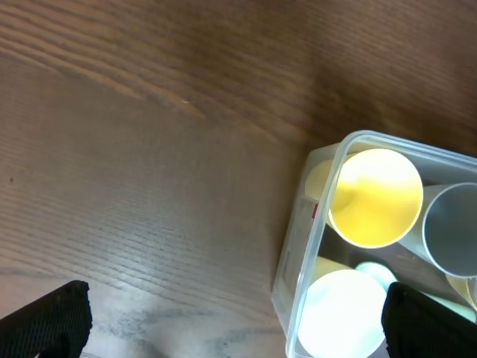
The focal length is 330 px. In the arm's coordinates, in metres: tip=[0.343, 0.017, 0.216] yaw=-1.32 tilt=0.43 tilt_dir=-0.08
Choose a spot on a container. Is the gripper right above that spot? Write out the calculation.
Container: at (447, 167)
Going straight down, the gripper lands at: (196, 206)
Gap right in the image ≈ 0.191 m
Gap up in the image ≈ 0.040 m
Image right, in the arm's axes = (cos(yaw), sin(yaw)) = (cos(-1.32), sin(-1.32)) = (0.248, -0.969)
Image up, in the arm's axes = (-sin(yaw), cos(yaw)) = (0.969, 0.248)
Move = gap right * image right + gap up * image up = 0.191 * (0.248, -0.969) + 0.040 * (0.969, 0.248) = (0.086, -0.175) m
New position = tip + move = (0.343, 0.017) + (0.086, -0.175) = (0.429, -0.158) m
Distance to move = sqrt(0.086^2 + (-0.175)^2) = 0.195 m
Lined up (within 0.02 m)? 0.195 >= 0.02, so no
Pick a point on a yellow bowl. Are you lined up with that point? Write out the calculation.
Yellow bowl: at (375, 211)
Going straight down, the gripper lands at: (196, 206)
Gap right in the image ≈ 0.152 m
Gap up in the image ≈ 0.001 m
Image right, in the arm's axes = (cos(yaw), sin(yaw)) = (cos(-1.32), sin(-1.32)) = (0.248, -0.969)
Image up, in the arm's axes = (-sin(yaw), cos(yaw)) = (0.969, 0.248)
Move = gap right * image right + gap up * image up = 0.152 * (0.248, -0.969) + 0.001 * (0.969, 0.248) = (0.039, -0.147) m
New position = tip + move = (0.343, 0.017) + (0.039, -0.147) = (0.382, -0.130) m
Distance to move = sqrt(0.039^2 + (-0.147)^2) = 0.152 m
Lined up (within 0.02 m)? 0.152 >= 0.02, so no
